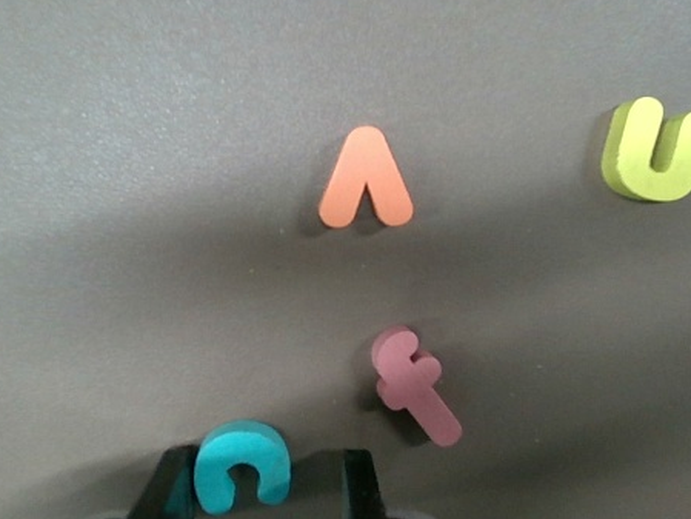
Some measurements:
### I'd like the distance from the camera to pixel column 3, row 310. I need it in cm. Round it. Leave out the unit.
14

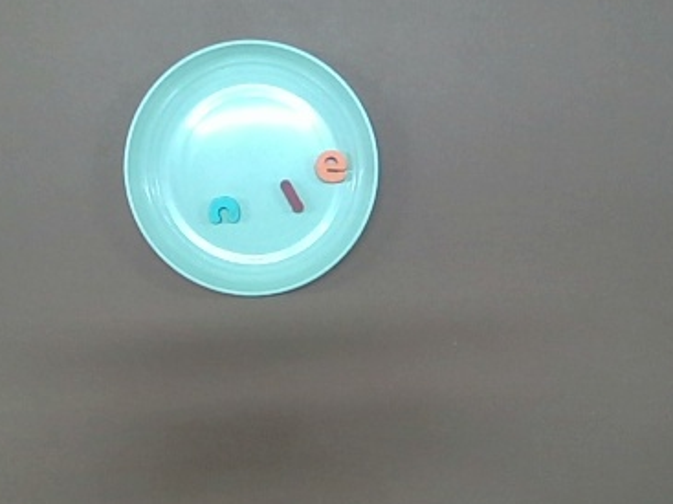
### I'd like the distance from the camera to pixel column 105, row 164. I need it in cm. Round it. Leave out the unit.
57

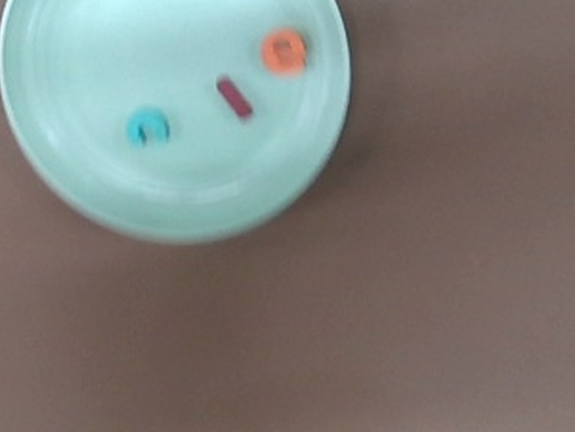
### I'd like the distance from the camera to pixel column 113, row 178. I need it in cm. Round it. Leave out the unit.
44

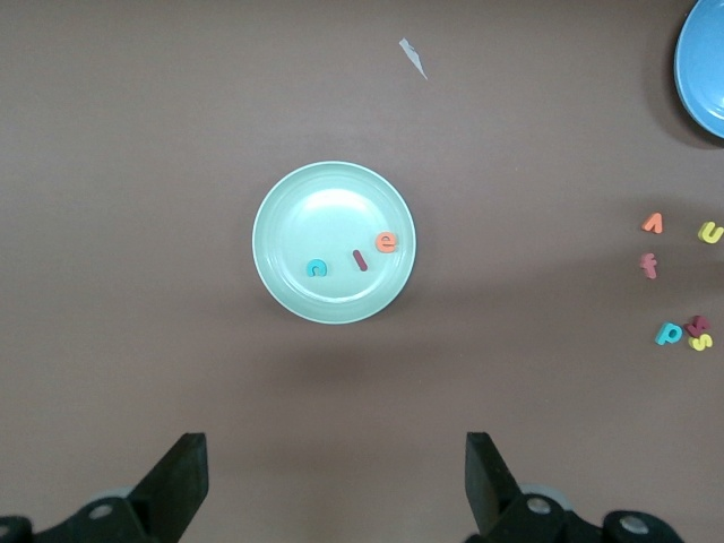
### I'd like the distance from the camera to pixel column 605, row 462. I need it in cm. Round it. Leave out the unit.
60

